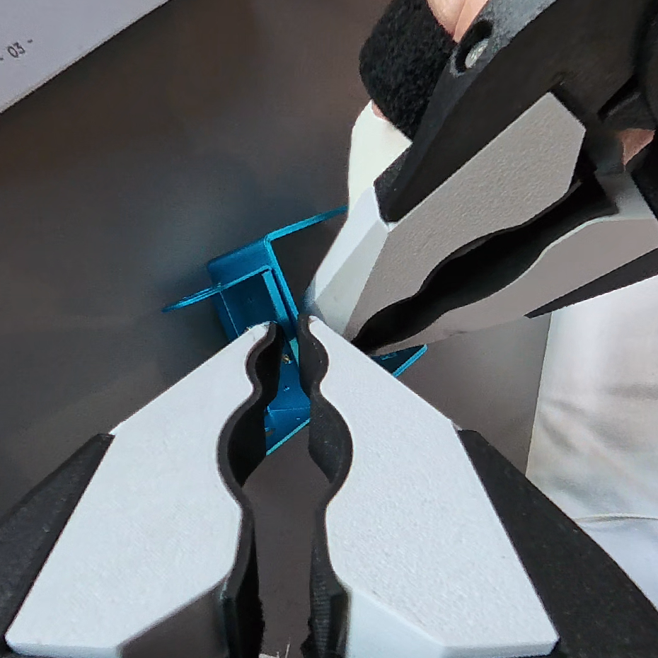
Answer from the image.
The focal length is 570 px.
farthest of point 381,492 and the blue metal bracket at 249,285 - The blue metal bracket at 249,285.
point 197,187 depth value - 169 millimeters.
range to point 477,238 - 140 millimeters.
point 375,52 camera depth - 138 millimeters.
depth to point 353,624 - 68 millimeters.
